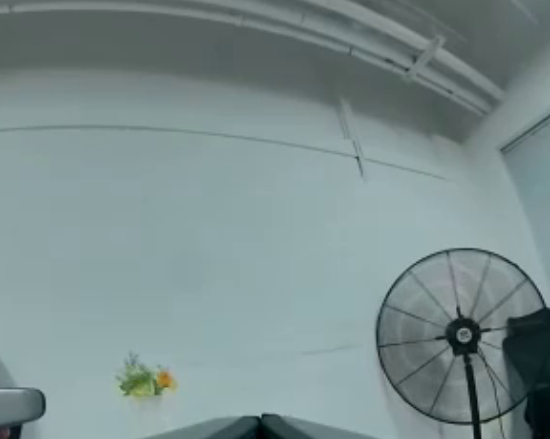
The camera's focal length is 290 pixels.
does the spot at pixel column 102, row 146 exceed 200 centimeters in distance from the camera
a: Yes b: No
b
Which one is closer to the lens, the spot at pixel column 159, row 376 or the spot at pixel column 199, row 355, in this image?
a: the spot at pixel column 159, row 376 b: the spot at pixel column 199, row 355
a
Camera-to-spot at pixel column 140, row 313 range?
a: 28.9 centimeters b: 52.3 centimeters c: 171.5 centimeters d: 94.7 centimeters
d
